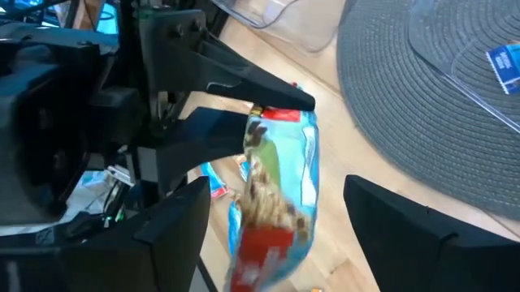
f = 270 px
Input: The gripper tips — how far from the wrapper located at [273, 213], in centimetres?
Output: 1.1 cm.
